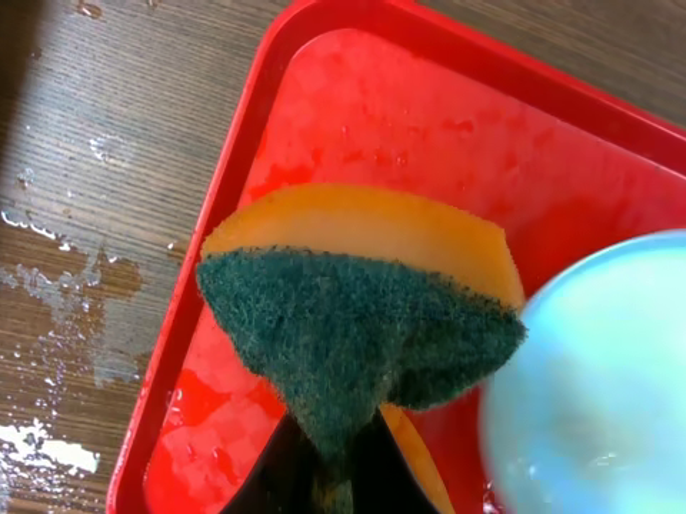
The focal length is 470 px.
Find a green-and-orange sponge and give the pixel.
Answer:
(363,314)

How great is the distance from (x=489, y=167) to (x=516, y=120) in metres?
0.03

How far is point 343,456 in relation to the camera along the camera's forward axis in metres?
0.07

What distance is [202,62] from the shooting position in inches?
8.37

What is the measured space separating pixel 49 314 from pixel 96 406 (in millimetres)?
49

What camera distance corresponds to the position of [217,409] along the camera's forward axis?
22.7 centimetres

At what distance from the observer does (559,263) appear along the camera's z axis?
0.821ft

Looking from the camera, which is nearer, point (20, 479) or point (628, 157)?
point (20, 479)

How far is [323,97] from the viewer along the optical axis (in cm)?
22.0

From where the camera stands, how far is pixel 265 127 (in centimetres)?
21.7

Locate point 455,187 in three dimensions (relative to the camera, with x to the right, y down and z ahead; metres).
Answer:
(0.057, -0.035, 0.236)

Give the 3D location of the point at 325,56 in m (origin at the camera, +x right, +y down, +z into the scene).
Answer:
(-0.009, -0.095, 0.218)

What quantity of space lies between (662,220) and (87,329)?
1.002 ft

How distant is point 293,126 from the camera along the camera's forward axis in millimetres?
219

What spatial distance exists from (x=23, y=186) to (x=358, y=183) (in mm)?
152

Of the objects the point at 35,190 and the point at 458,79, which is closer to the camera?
the point at 35,190

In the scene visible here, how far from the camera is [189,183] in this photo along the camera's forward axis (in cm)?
21.6
